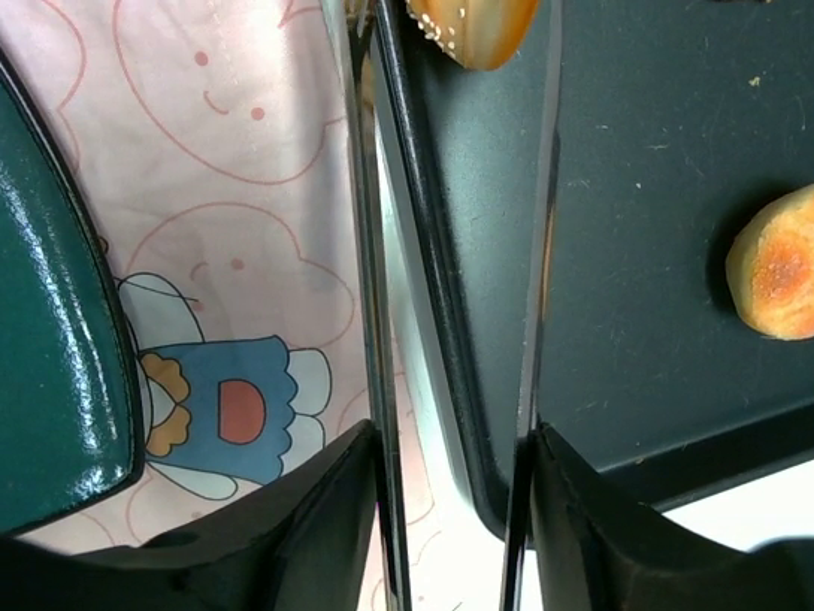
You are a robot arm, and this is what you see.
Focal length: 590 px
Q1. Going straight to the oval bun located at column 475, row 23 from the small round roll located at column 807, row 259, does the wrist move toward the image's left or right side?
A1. left

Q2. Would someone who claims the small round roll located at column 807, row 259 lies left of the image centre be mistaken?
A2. yes

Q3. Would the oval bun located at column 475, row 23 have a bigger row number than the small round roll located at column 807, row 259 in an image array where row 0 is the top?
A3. no

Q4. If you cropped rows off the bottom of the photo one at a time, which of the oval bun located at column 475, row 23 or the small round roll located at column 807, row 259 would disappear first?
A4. the small round roll

